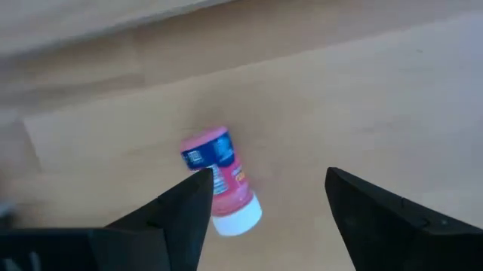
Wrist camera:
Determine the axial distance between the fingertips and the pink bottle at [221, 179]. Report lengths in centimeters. 5.4 centimeters in the pointing direction.
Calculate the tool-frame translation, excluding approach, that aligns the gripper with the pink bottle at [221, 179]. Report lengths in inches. Aligning the claw with the pink bottle at [221, 179] in the tool frame takes 1.0 inches left and 1.2 inches down.
